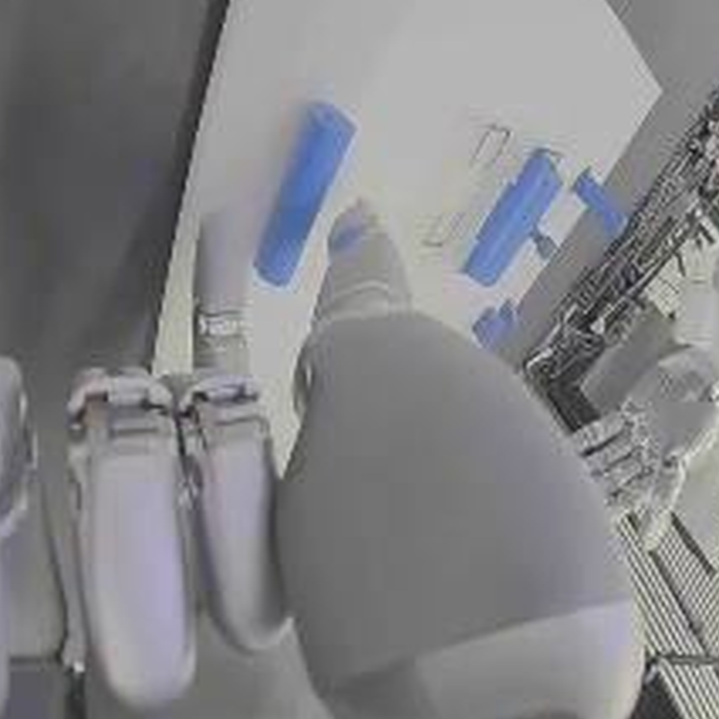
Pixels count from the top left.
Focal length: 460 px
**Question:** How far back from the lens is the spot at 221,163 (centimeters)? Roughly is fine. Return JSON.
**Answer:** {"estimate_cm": 13}

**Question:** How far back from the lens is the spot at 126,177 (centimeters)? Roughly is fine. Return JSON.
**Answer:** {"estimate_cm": 11}

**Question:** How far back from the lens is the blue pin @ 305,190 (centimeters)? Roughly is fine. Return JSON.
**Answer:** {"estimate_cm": 13}

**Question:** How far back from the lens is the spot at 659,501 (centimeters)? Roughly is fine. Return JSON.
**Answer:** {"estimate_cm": 34}

